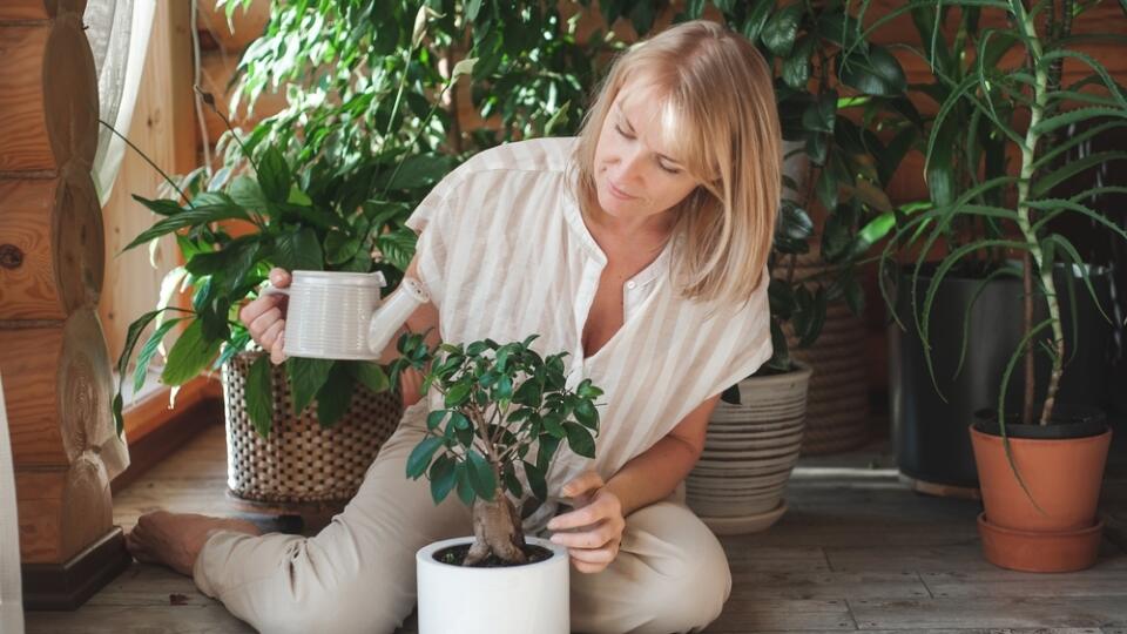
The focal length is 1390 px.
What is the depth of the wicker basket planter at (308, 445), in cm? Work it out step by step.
Endpoints: (223, 415), (400, 415)
Real size ≈ 30.8 cm
Size in pixels = 400 - 223 = 177 px
Depth = focal length × real size / size in pixels = 1390 × 30.8 / 177 = 241.9 cm
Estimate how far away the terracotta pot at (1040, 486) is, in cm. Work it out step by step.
Endpoints: (970, 440), (1110, 440)
Real size ≈ 22.1 cm
Size in pixels = 1110 - 970 = 140 px
Depth = focal length × real size / size in pixels = 1390 × 22.1 / 140 = 219.4 cm
